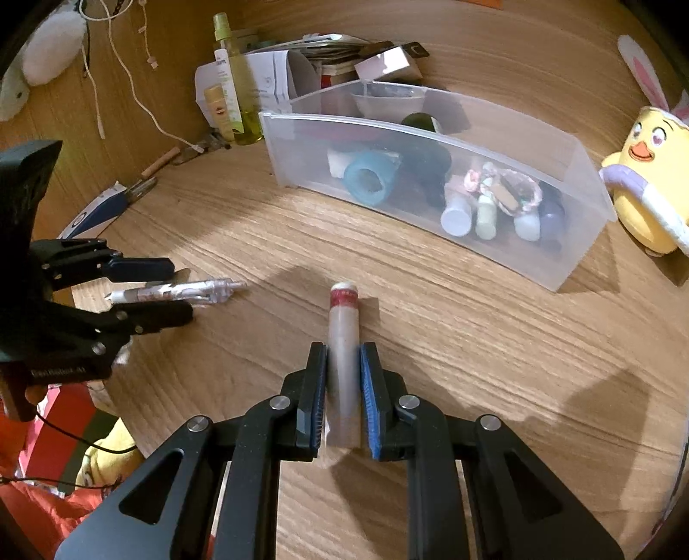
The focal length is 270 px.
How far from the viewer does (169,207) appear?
10.08 inches

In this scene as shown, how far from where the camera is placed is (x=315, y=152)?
0.609ft

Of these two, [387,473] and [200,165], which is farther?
[200,165]

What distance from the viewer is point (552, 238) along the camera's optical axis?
0.381 ft

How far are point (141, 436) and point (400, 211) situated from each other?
23.0cm

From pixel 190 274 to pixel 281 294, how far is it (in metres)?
0.083

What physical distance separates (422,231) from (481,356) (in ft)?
0.325

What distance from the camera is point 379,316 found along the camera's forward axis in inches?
5.71

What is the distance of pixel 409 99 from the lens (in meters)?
0.240

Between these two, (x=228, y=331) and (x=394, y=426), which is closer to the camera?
(x=394, y=426)

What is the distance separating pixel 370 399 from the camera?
82mm

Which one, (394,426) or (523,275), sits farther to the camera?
(523,275)

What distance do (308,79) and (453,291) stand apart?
1.020ft

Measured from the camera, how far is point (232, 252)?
0.625 ft

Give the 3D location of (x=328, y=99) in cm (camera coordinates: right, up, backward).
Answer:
(-1.1, 19.1, -22.5)

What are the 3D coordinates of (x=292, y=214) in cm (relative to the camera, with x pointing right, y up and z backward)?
(-3.9, 5.9, -21.1)

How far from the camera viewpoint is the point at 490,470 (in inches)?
1.80

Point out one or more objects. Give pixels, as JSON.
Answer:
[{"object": "yellow plush chick", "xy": [646, 182]}, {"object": "clear plastic bin", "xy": [560, 241]}, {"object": "red band", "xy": [344, 297]}]
